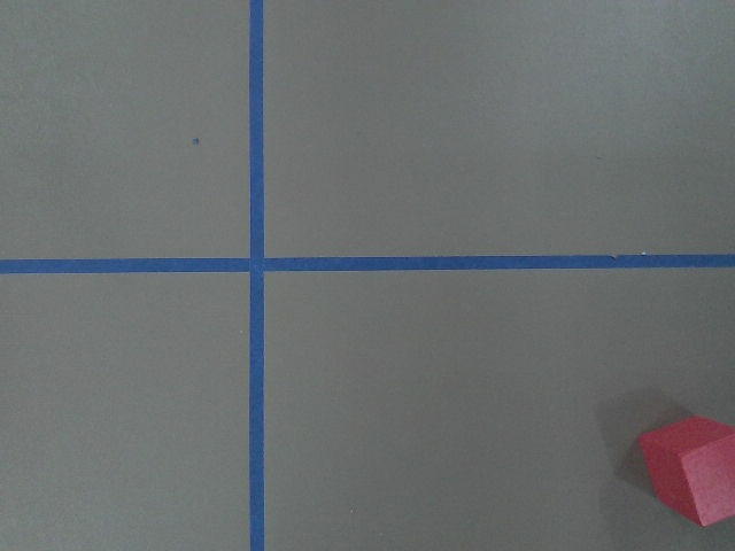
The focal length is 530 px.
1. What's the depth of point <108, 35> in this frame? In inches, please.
15.5 inches.
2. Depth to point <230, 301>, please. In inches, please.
15.3 inches.
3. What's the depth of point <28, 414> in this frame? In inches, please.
14.8 inches.
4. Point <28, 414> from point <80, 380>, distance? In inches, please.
1.7 inches.
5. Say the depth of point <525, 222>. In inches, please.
15.9 inches.
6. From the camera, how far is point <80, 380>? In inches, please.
15.0 inches.
